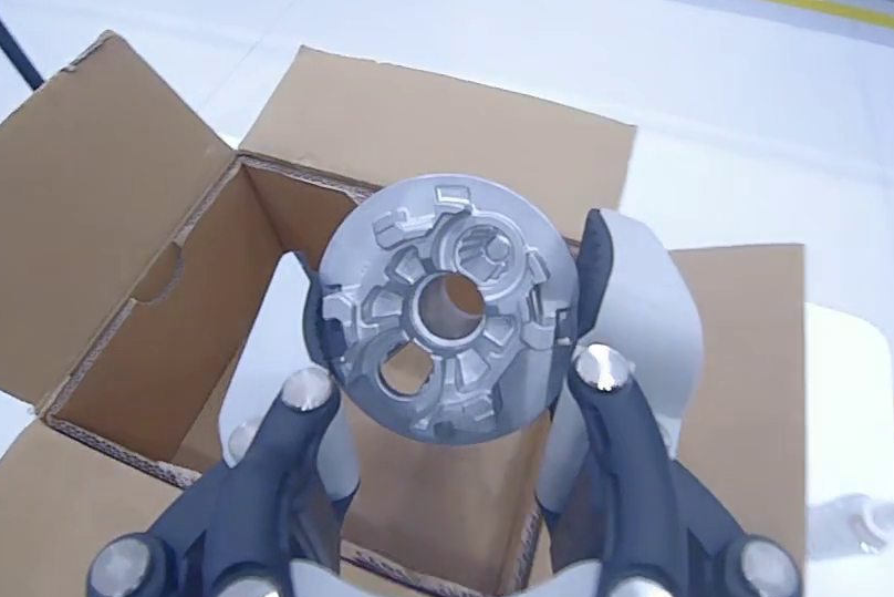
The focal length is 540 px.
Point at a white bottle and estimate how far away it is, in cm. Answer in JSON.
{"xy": [852, 524], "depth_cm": 33.9}
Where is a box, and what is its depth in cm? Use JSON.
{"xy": [94, 260], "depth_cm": 36.3}
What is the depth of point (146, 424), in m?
0.410
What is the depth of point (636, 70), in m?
1.756
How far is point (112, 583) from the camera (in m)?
0.068
